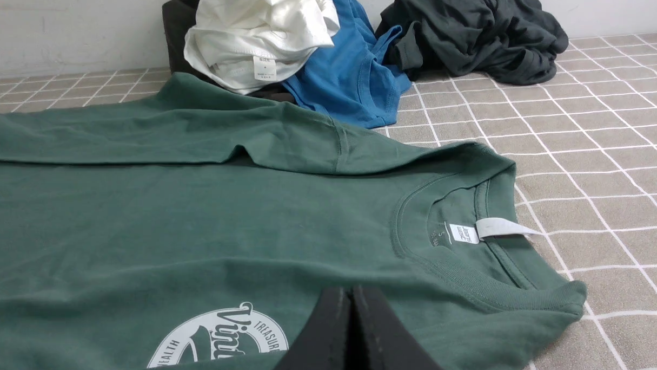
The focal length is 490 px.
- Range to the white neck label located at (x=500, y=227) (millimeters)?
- 365 mm.
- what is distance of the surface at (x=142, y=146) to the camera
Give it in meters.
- 0.511 m.
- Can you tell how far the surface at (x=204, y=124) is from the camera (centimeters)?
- 52.7 cm.
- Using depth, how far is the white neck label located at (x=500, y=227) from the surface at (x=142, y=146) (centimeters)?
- 35.9 cm.
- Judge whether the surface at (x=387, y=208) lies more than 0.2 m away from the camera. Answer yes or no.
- Yes.
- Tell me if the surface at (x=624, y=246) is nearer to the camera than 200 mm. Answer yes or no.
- No.
